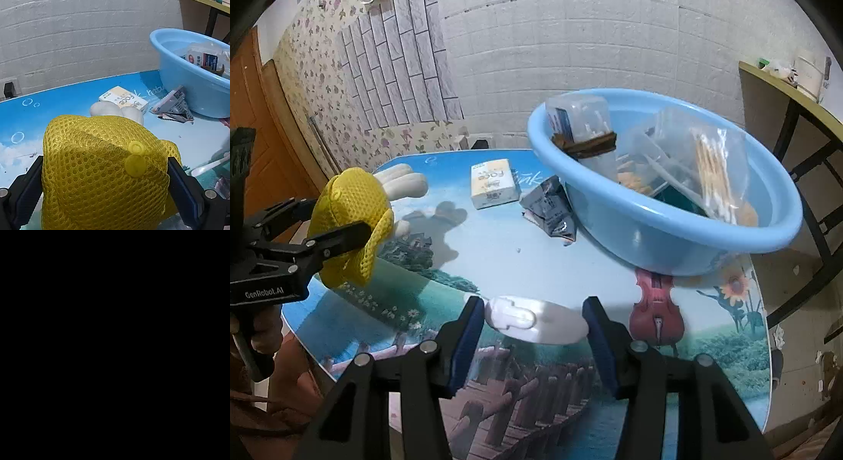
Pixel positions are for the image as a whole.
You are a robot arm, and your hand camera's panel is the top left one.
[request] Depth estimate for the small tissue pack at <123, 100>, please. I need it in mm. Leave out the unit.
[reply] 251
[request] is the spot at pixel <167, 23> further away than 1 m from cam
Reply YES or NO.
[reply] NO
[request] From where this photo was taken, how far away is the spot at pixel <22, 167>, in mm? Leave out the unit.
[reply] 183
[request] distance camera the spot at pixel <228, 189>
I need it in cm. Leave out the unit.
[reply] 16.9
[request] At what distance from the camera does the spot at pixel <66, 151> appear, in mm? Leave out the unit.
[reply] 87
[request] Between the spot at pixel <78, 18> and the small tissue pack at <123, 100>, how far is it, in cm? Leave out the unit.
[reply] 52.1
